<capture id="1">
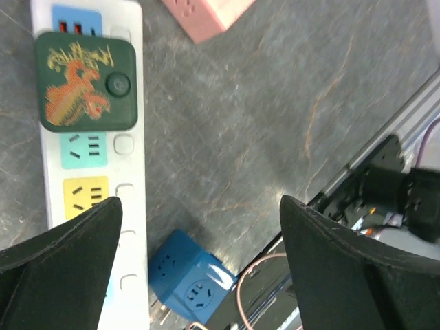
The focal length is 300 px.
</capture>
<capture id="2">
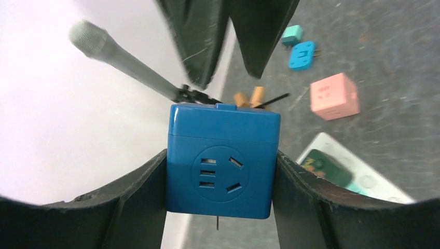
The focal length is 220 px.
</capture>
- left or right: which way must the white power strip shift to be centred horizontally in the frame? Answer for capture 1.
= right
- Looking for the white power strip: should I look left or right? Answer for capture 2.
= right
